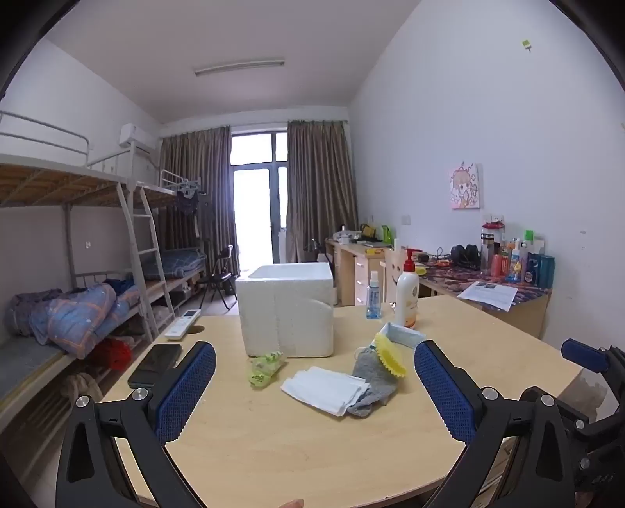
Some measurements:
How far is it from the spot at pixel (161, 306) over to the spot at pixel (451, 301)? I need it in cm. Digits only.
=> 246.6
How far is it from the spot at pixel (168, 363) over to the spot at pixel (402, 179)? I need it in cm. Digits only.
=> 244.2
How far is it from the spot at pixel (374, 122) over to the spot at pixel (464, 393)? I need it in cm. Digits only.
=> 331.9
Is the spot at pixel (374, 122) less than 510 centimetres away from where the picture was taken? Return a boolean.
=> true
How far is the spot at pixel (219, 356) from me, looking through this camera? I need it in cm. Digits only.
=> 45.6
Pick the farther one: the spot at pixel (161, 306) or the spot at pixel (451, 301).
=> spot at pixel (161, 306)
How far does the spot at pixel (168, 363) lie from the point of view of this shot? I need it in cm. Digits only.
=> 38.9
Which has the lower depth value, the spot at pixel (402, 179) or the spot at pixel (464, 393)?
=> spot at pixel (464, 393)
